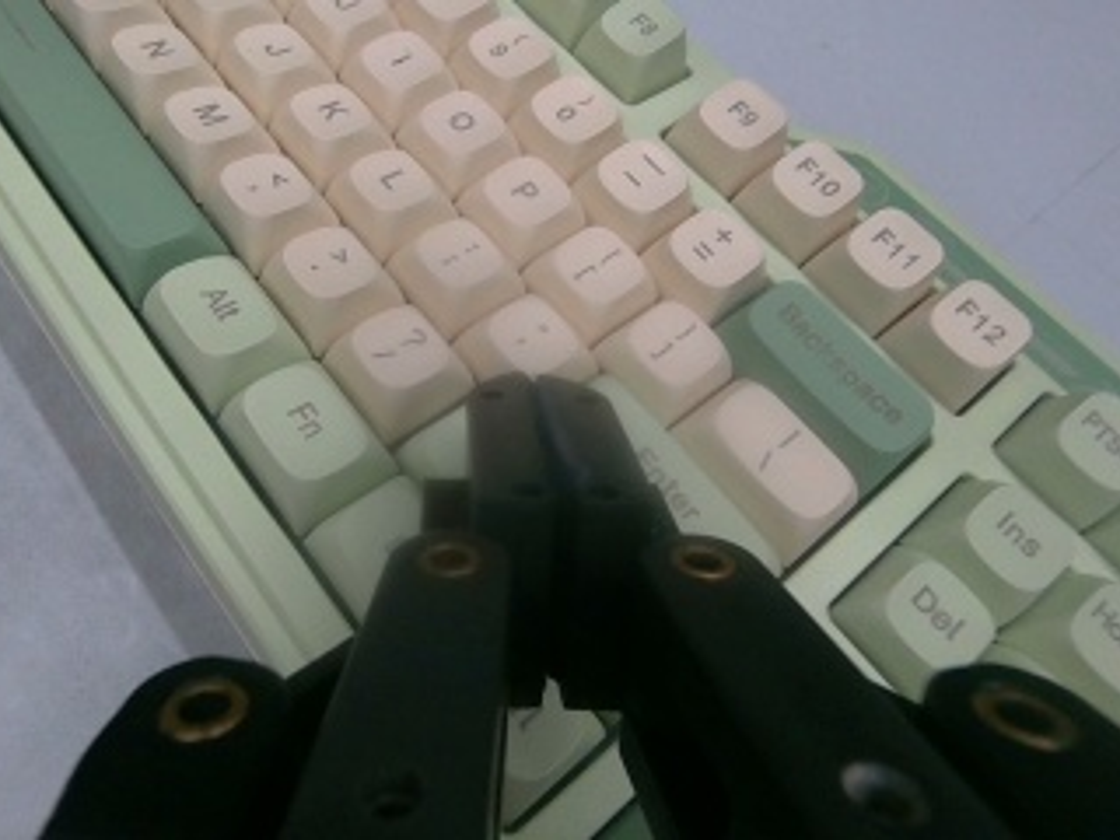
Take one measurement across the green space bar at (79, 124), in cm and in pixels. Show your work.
Real span ~ 1.8 cm
Edges: (28, 160), (114, 100)
Span in pixels = sqrt((114 - 28)**2 + (160 - 100)**2) = 105 px
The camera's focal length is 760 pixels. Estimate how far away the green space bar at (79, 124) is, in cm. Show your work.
Depth = focal length * real span / span in pixels = 760 * 1.8 / 105 = 13.0 cm
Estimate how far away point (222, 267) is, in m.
0.119
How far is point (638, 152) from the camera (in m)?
0.138
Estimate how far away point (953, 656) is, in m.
0.107
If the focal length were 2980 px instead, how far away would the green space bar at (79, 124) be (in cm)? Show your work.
Depth = focal length * real span / span in pixels = 2980 * 1.8 / 105 = 51.1 cm
